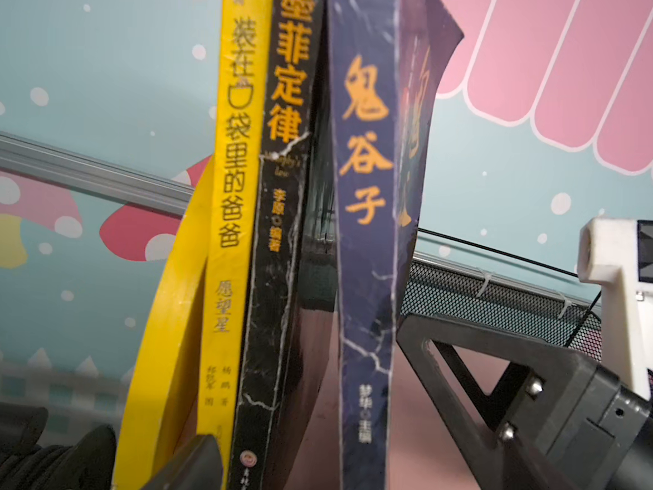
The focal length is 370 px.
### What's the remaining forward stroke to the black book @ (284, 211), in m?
The fingertips would draw even with the black book @ (284, 211) after a forward move of 0.042 m.

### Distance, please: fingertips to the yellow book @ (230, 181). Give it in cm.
The yellow book @ (230, 181) is located 8.0 cm from the end effector's fingertips.

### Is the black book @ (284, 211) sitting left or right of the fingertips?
Relative to the gripper, the black book @ (284, 211) is on the left.

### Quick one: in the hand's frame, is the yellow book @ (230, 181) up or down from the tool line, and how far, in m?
The gripper's vertical error to the yellow book @ (230, 181), expressed in its own frame, is 0.054 m up.

